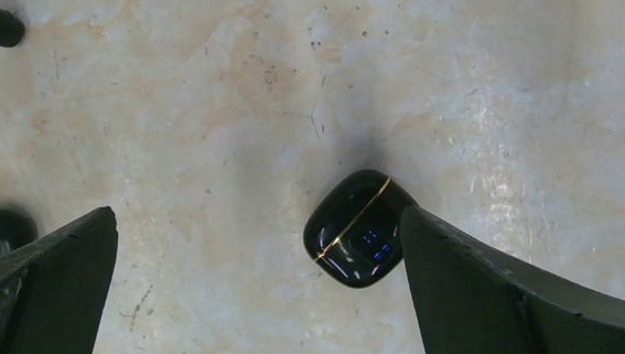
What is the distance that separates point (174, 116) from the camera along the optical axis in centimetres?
24.4

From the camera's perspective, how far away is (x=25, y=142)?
0.256m

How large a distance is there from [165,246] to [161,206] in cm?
2.2

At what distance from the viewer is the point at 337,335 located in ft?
0.832

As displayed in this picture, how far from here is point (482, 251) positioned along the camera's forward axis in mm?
110

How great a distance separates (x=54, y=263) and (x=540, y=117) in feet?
0.682

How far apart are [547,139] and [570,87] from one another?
2.5 centimetres

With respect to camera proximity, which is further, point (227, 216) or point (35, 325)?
point (227, 216)

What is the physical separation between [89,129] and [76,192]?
0.037 metres

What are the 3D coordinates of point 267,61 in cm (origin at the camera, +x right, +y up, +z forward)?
(-2.3, 5.8, 23.4)

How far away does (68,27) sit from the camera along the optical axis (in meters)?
0.242

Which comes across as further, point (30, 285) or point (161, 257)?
point (161, 257)

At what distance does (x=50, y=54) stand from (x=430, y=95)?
0.663 ft

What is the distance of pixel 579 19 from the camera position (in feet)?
0.709

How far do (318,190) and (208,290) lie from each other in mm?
82

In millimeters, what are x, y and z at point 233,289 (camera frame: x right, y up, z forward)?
(-43, -60, 256)

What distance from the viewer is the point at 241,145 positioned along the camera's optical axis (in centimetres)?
24.3

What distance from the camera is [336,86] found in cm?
23.3

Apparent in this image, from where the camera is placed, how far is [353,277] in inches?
8.85

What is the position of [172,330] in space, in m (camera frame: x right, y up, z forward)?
(-0.079, -0.085, 0.265)

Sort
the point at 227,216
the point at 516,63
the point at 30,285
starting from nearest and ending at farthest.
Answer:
the point at 30,285
the point at 516,63
the point at 227,216

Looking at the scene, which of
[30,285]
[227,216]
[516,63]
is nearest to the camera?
[30,285]

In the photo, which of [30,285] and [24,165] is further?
[24,165]
